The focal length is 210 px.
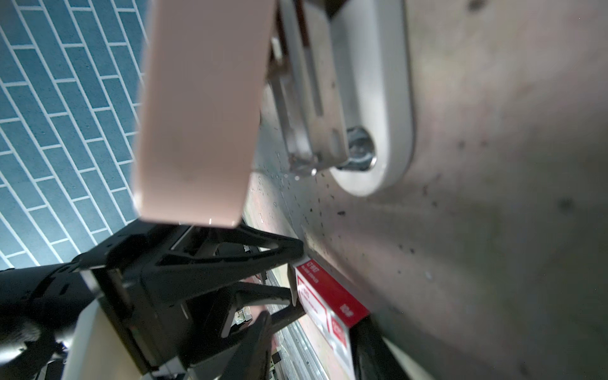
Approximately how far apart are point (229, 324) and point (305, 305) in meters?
0.057

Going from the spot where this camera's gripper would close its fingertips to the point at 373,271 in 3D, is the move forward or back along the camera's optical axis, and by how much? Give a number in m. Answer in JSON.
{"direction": "back", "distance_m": 0.018}

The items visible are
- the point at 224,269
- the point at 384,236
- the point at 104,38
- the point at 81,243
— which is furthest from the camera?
the point at 81,243

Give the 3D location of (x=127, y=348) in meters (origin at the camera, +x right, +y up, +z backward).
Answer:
(-0.081, -0.062, -0.095)

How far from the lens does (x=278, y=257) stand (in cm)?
11.8

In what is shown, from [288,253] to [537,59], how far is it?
11.2cm

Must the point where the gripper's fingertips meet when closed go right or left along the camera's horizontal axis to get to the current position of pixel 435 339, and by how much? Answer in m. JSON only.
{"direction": "right", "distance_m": 0.035}

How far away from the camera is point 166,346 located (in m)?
0.103

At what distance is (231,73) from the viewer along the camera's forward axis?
31 mm

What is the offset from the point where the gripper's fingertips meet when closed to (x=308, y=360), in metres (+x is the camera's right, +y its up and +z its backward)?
(0.001, -0.121, -0.149)

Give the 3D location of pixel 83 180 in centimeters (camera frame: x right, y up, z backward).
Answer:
(-57.6, 4.5, -54.6)

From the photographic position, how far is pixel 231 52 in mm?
31

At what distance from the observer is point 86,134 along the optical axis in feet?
1.726

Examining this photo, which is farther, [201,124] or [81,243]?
[81,243]

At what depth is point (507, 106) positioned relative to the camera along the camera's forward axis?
3.2 cm

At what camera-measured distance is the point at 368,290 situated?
8.3 cm

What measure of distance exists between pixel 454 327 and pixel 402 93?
0.052m

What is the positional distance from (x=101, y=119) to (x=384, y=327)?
0.743 meters

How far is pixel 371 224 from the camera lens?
0.069 metres

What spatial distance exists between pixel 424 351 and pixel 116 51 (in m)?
0.765

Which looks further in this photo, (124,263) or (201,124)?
(124,263)

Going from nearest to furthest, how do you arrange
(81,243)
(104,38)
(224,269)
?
(224,269)
(104,38)
(81,243)

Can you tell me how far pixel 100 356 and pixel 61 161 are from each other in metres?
0.688

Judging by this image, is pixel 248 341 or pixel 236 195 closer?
pixel 236 195

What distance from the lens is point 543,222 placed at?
3.2 centimetres

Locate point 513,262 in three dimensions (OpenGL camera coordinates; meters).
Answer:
(0.035, -0.010, -0.037)

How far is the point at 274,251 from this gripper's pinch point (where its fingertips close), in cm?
3.8
